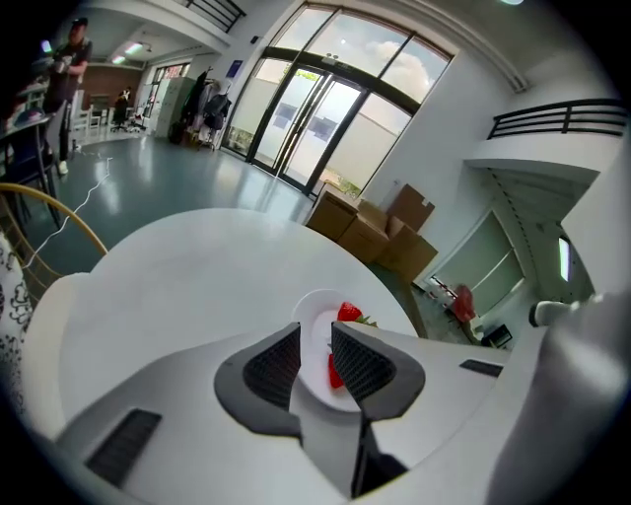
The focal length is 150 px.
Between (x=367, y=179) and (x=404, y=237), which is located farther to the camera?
(x=367, y=179)

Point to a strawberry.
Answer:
(348, 314)

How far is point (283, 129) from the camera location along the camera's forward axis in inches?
94.99

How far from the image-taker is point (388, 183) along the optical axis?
88.89 inches

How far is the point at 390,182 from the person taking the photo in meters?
2.241

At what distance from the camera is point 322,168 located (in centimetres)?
260.4

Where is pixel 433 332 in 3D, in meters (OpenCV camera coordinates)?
(1.849, 1.308, 1.829)

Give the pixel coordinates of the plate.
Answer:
(312,308)

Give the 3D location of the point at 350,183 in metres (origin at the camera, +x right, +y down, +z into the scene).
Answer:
(0.642, -1.276, 2.663)

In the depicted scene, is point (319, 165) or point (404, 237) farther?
point (319, 165)

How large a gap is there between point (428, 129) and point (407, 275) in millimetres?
2548

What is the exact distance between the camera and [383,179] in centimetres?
224.8

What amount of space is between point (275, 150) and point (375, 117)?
6.549ft

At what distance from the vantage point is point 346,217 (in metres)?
1.722

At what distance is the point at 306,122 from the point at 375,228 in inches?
94.16

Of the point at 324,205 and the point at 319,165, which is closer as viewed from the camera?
the point at 324,205

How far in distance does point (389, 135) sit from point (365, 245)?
212.6cm

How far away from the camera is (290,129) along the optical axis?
2.392m

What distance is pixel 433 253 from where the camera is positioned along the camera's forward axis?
235.1cm
